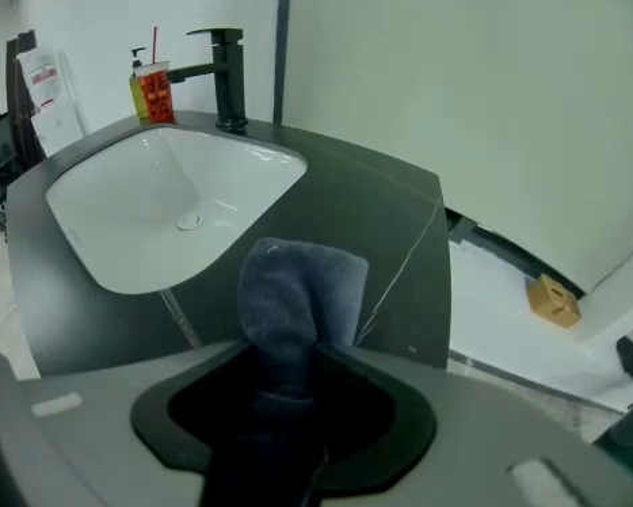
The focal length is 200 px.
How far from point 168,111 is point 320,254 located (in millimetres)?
529

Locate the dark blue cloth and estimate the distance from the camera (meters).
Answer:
[301,288], 0.108 meters

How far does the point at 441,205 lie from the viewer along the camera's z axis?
0.816 feet

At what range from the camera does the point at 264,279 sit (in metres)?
0.105

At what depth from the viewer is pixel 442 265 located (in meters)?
0.179

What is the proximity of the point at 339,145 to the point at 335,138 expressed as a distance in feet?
0.098

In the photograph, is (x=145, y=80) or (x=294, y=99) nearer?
(x=145, y=80)

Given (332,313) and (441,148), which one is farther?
(441,148)

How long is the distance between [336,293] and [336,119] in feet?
2.155

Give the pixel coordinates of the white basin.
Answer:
(166, 208)

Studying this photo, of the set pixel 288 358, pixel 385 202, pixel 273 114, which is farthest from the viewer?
pixel 273 114

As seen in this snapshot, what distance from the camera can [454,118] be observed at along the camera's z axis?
1.456 feet

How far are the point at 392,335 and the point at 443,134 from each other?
0.613 metres

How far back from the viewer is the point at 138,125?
32.2 centimetres

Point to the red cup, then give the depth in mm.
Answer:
(157,91), 280 mm

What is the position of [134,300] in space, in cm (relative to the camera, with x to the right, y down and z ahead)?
(-12.6, 3.6, 10.7)

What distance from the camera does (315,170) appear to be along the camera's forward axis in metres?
0.254

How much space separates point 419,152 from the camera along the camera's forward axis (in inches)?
21.88

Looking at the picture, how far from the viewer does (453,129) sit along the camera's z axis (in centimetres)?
46.6

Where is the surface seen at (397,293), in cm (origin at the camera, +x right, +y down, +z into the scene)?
(6.2, 3.1, 15.2)
